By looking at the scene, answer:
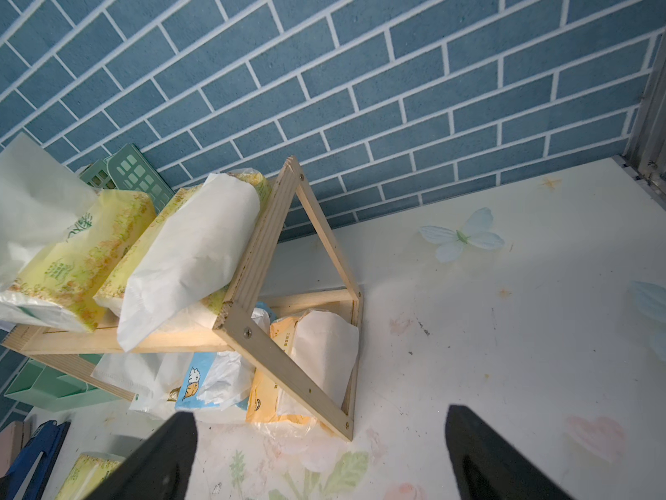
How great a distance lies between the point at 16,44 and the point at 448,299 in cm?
73.9

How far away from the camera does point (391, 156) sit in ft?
1.605

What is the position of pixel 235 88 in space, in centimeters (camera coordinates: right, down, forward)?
(-15.3, -23.3, 43.4)

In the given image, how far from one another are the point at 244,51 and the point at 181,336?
0.382 m

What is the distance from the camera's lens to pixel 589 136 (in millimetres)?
448

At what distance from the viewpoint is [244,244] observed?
0.200 metres

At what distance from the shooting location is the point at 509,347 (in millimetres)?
322

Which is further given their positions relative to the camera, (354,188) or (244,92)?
(354,188)

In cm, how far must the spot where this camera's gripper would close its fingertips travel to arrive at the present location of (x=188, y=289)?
10.2

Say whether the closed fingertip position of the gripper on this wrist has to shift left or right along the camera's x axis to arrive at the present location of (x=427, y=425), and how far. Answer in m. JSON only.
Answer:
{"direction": "right", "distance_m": 0.104}

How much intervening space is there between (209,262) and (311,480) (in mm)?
269

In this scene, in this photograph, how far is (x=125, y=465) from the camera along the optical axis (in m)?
0.064

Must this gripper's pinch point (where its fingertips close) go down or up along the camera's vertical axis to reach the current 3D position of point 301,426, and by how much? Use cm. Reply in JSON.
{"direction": "down", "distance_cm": 11.4}

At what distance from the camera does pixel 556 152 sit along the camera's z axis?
1.532 ft

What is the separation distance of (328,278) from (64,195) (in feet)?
1.162

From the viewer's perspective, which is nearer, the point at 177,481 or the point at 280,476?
the point at 177,481

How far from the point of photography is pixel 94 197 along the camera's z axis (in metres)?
0.258

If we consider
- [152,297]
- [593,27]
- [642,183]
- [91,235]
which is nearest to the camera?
[152,297]

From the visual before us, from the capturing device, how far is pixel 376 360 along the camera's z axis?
36.4 centimetres

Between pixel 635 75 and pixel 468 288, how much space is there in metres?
0.327

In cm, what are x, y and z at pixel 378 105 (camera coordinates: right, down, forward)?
(6.7, -20.2, 43.5)

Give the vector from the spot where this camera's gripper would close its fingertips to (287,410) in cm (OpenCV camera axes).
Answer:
(-4.1, 10.0, 18.9)

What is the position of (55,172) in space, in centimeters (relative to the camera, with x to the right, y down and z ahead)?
(-24.8, -6.5, 23.5)

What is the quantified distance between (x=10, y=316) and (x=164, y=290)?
8.72 inches

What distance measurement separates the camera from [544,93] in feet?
1.355

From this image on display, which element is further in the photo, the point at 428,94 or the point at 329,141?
the point at 329,141

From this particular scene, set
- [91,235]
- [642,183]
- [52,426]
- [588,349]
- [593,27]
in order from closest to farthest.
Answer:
[91,235], [588,349], [593,27], [642,183], [52,426]
